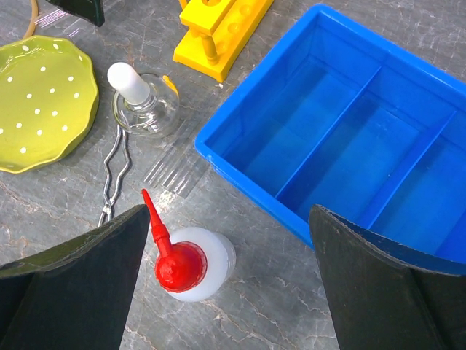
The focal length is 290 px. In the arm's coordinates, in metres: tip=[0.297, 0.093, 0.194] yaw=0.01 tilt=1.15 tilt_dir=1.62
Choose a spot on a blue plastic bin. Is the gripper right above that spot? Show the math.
Blue plastic bin: at (344, 154)
Spot straight below the gripper: (242, 238)
Offset right in the image ~ 0.119 m
Offset up in the image ~ 0.091 m
Image right, in the arm's axes = (cos(yaw), sin(yaw)) = (cos(0.01), sin(0.01)) = (1.000, 0.010)
Image up, in the arm's axes = (-sin(yaw), cos(yaw)) = (-0.010, 1.000)
Move = offset right * image right + offset up * image up = 0.119 * (1.000, 0.010) + 0.091 * (-0.010, 1.000) = (0.118, 0.092) m
New position = tip + move = (0.297, 0.093) + (0.118, 0.092) = (0.415, 0.185) m
Length of the move = sqrt(0.118**2 + 0.092**2) = 0.150 m
Lined up (within 0.02 m)? 0.150 >= 0.02, so no
